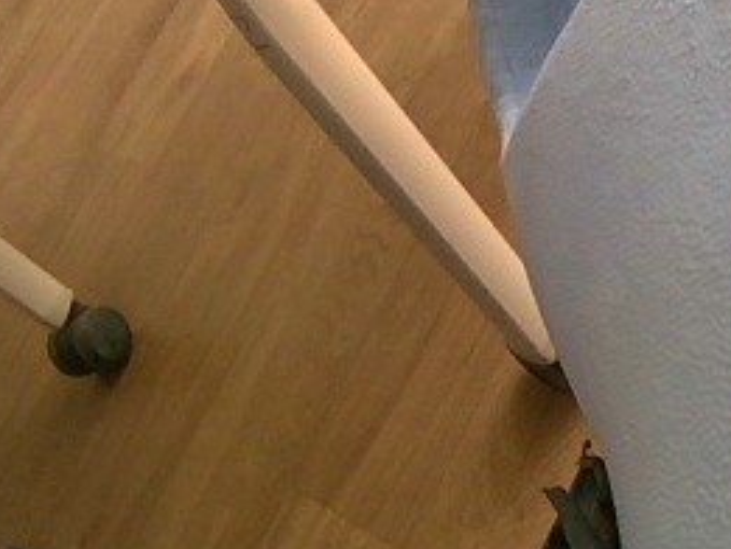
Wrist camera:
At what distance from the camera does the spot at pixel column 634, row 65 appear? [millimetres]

73

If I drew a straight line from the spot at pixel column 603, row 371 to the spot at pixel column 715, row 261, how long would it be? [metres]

0.016

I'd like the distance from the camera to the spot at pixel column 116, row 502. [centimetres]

84.4

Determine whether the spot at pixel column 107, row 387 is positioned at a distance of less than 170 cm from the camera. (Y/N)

Y

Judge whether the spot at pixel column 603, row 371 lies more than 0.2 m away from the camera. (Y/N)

N

